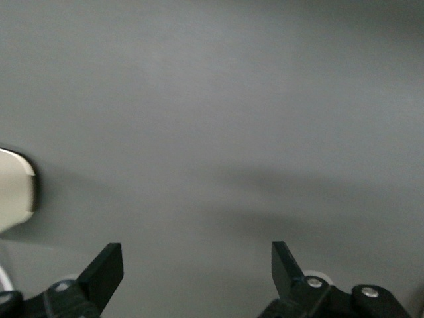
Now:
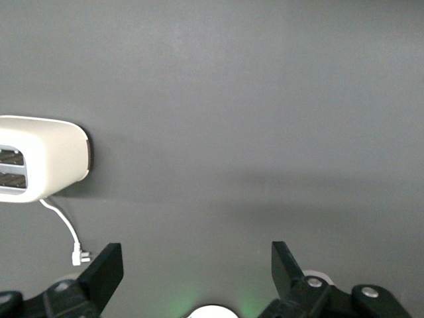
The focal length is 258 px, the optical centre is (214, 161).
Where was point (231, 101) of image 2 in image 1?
[216, 147]
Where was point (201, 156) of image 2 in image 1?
[173, 209]
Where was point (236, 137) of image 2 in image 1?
[218, 191]
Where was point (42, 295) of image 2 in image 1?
on the gripper
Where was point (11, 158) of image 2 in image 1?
out of view
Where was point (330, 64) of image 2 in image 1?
[343, 115]
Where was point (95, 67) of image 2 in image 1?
[50, 87]
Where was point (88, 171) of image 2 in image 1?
[31, 212]
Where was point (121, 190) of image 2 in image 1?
[72, 239]
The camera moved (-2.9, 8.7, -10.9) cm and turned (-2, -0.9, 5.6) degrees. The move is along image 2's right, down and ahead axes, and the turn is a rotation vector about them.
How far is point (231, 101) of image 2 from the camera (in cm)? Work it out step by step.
Match in image 1: (216, 147)
Lens distortion: small
Corrected for the turn = (216, 147) rotated by (2, 0.9, -5.6) degrees = (218, 138)
Disparity in y = 138 - 101 = 37 px
Pixels from centre = 138 - 161 = -23 px
Depth = (focal length × move down - pixels from centre × move ahead) / disparity = (258 × 8.7 - (-23) × (-10.9)) / 37 = (2244.6 - 250.7) / 37 = 1993.9 / 37 = 53.9 cm
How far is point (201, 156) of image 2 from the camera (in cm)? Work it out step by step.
Match in image 1: (173, 209)
Lens distortion: small
Corrected for the turn = (173, 209) rotated by (2, 0.9, -5.6) degrees = (182, 203)
Disparity in y = 203 - 156 = 47 px
Pixels from centre = 203 - 161 = 42 px
Depth = (focal length × move down - pixels from centre × move ahead) / disparity = (258 × 8.7 - 42 × (-10.9)) / 47 = (2244.6 - (-457.8)) / 47 = 2702.4 / 47 = 57.5 cm
